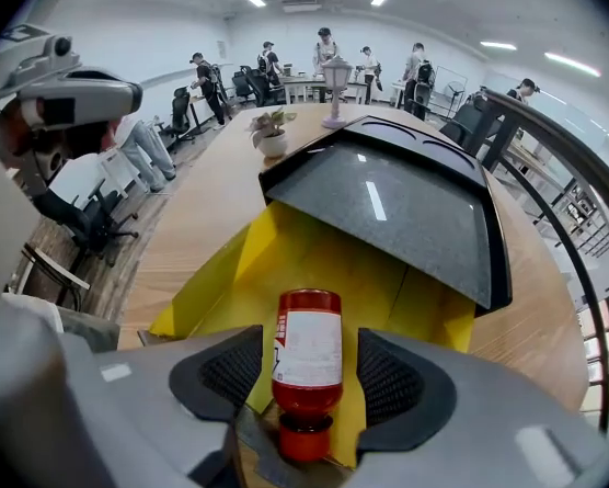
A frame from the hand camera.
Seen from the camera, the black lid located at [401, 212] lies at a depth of 5.0 in.
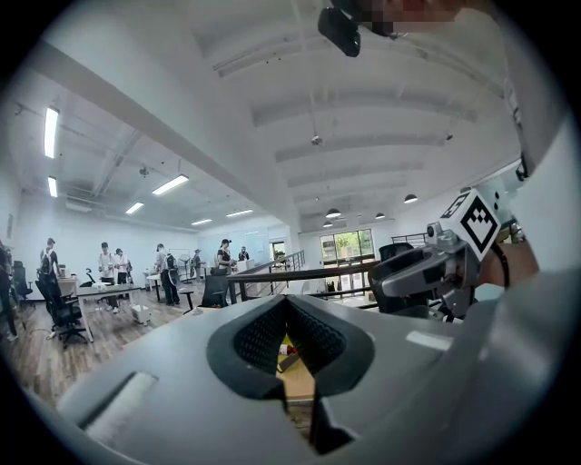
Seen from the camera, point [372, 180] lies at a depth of 213.8 in.
